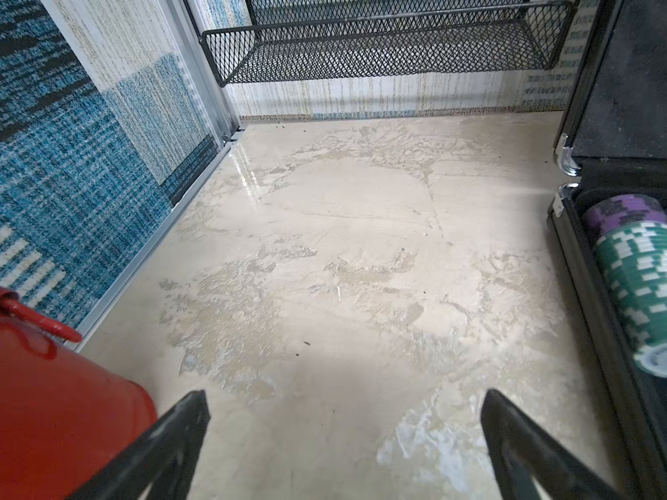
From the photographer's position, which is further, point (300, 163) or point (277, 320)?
point (300, 163)

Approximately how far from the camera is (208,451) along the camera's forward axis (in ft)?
0.533

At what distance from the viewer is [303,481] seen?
147 mm

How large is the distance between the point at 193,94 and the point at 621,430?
1.645 ft

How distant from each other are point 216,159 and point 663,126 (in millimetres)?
458

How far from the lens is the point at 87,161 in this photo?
0.938 ft

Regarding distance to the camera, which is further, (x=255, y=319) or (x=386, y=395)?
(x=255, y=319)

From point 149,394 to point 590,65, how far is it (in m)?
0.346

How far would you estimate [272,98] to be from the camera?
17.21 inches

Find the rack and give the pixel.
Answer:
(381, 56)

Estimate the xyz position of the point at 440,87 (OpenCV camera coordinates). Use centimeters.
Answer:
(14.3, -20.3, 36.1)

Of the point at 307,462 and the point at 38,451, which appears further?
the point at 307,462

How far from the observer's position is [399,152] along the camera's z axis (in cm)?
32.5

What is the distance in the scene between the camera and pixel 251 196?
0.323 m

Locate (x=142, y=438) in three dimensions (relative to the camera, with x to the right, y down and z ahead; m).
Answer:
(-0.048, 0.044, 0.073)

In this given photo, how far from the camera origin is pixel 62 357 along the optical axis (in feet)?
0.434

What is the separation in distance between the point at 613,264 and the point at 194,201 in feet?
1.269

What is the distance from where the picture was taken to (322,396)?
171mm
